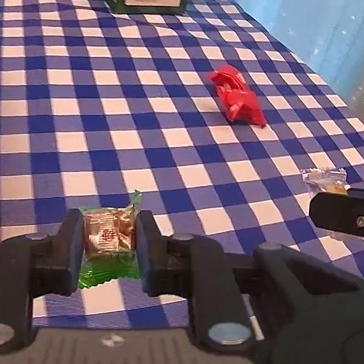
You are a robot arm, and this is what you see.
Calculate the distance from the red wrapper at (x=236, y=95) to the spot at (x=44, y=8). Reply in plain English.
Best guess: 13.2 inches.
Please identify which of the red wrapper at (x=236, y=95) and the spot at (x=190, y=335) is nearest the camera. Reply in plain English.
That would be the spot at (x=190, y=335).
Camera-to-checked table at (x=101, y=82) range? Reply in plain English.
Roughly 18.1 inches from the viewpoint.
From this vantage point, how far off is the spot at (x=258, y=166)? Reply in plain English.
That's 16.8 inches.
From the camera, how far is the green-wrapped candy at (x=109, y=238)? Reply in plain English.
It's 5.4 inches away.
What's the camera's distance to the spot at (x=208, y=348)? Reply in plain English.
About 2.5 inches.
